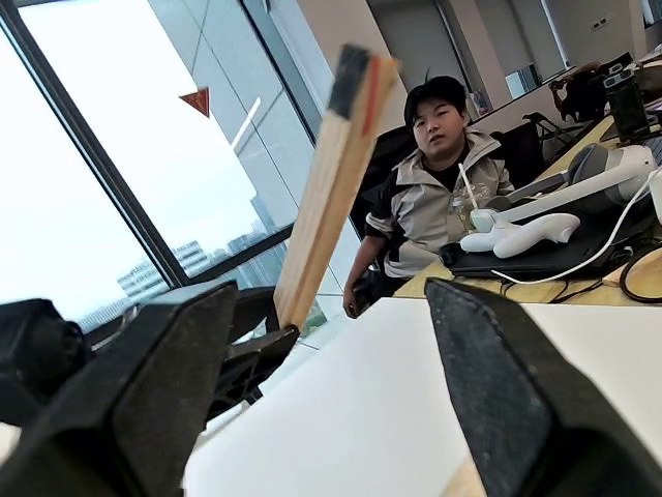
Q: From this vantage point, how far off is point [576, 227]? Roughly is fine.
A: 53 cm
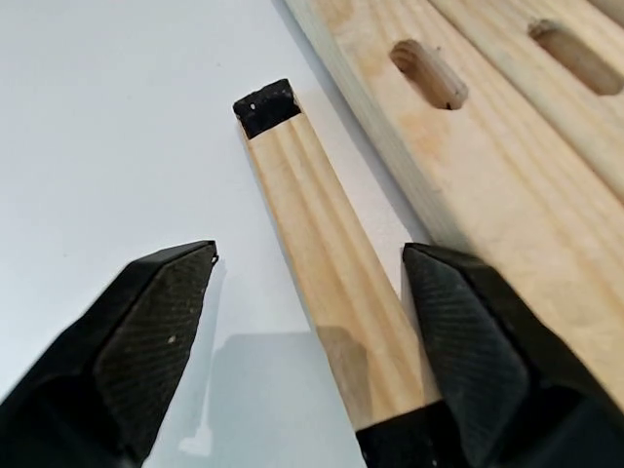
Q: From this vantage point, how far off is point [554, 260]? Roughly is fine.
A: 7 cm
